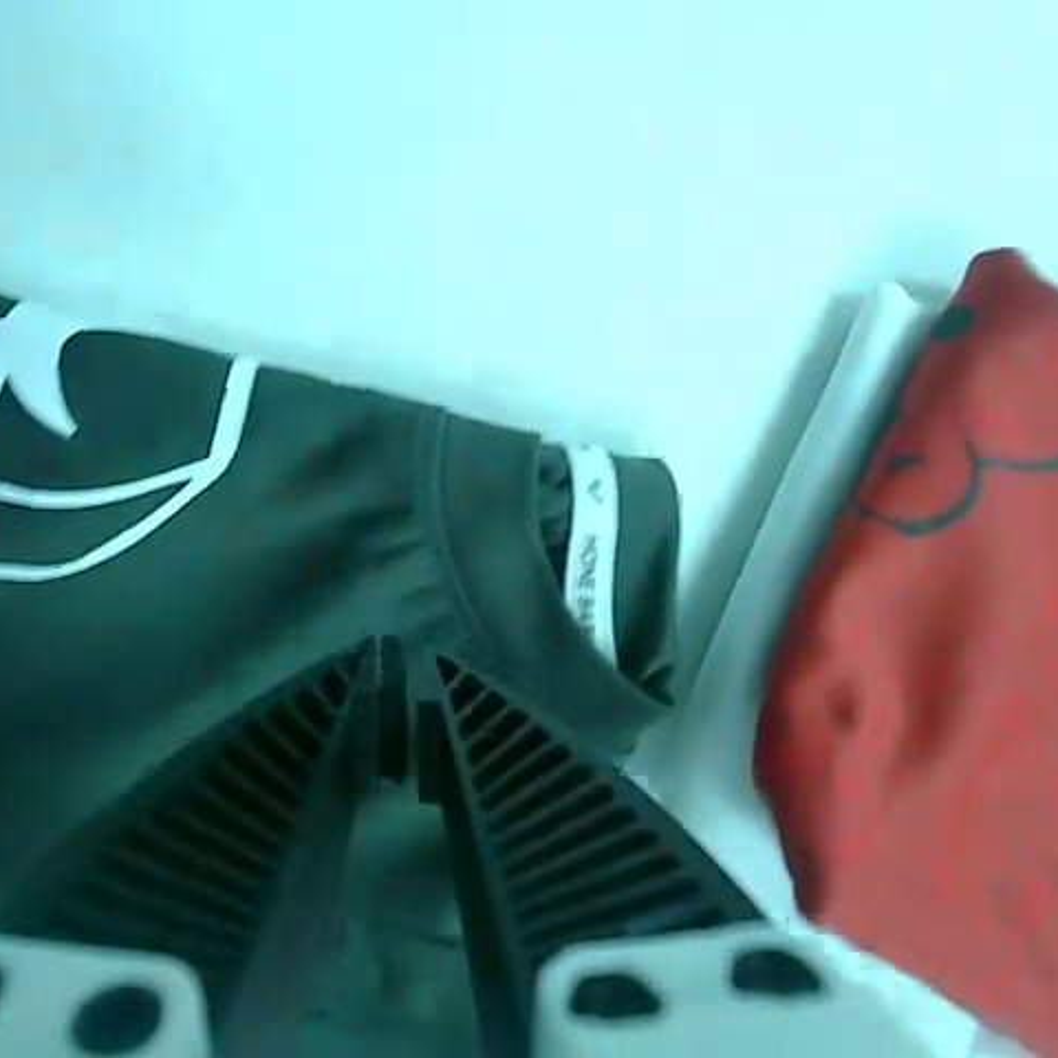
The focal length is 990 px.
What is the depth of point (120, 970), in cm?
7.4
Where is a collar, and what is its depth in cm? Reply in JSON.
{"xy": [602, 554], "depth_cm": 21.6}
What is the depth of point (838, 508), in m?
0.220
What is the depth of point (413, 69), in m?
0.220
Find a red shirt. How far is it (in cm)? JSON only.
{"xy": [966, 664], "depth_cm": 20.5}
